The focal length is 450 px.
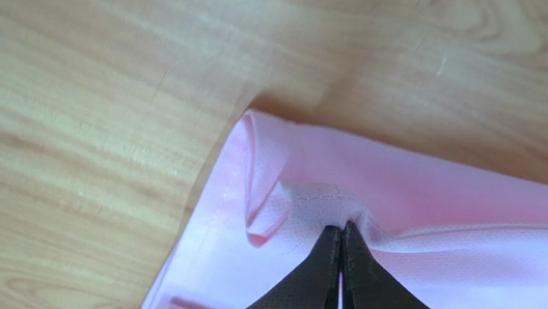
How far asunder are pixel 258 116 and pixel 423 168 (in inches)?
2.85

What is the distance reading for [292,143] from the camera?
0.182m

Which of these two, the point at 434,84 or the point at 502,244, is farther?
the point at 502,244

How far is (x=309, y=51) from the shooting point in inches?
6.63

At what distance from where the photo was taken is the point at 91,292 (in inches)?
9.47

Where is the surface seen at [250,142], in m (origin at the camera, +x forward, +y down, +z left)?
(0.185, -0.005, 0.009)

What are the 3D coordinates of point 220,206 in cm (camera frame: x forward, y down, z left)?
(20.4, 2.3, 2.3)

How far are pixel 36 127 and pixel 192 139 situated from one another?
62 mm

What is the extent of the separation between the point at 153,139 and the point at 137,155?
0.011 metres

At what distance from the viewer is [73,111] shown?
0.192 meters

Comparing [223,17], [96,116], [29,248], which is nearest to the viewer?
[223,17]

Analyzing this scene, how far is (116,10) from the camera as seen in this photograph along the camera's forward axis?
0.171 metres

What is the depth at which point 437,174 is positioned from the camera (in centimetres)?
18.5

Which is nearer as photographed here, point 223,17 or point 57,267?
point 223,17

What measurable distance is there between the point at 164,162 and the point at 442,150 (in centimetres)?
11.7

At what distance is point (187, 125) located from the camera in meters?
0.189

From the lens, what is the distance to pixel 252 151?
184 millimetres
